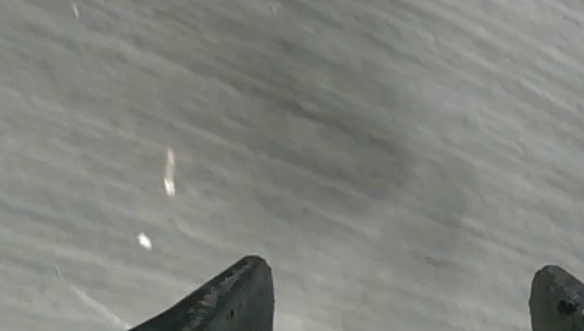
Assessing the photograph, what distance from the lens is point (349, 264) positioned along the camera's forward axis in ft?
0.608

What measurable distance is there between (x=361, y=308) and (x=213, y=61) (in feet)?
0.243

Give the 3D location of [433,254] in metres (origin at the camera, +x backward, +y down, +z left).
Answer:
(-0.188, 0.024, -0.039)

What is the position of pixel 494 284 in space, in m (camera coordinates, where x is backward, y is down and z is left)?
(-0.193, 0.033, -0.057)

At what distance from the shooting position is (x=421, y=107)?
0.179 m

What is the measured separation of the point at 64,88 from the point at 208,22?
0.034 meters

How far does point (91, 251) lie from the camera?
176mm

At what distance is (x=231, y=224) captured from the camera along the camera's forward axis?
17.9 cm

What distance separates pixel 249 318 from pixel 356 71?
0.239 ft

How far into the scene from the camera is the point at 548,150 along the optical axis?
0.612 ft

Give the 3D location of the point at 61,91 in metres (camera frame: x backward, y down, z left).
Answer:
(-0.167, -0.016, 0.049)

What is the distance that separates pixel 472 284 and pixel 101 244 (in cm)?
9.7

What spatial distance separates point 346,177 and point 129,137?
0.052 meters

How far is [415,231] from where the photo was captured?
0.610 feet

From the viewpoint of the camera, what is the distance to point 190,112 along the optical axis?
0.563ft

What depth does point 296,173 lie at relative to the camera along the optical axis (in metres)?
0.178

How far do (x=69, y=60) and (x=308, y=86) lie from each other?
0.173 ft

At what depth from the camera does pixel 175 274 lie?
18.0 centimetres
